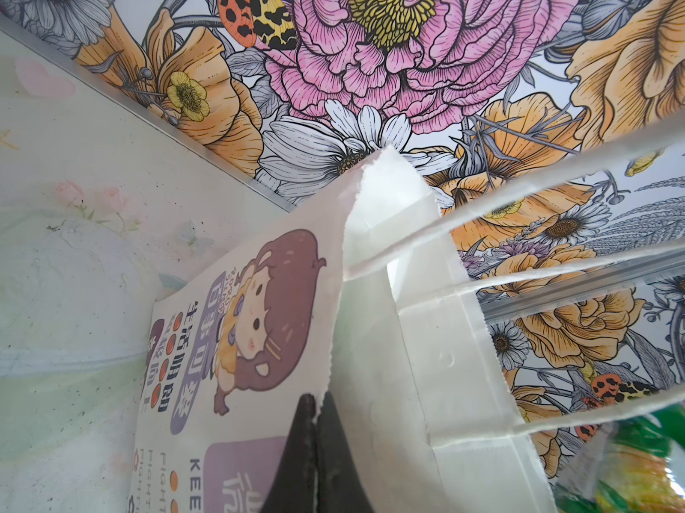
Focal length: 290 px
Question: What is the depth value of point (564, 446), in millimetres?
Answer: Looks like 643 millimetres.

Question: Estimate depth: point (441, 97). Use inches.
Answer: I'd estimate 15.3 inches.

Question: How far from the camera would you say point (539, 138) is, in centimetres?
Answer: Roughly 43.8 centimetres.

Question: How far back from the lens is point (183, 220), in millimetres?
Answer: 350 millimetres or so.

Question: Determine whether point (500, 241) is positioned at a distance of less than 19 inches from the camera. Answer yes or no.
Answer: No.

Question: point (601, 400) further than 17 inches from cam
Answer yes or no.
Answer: Yes.

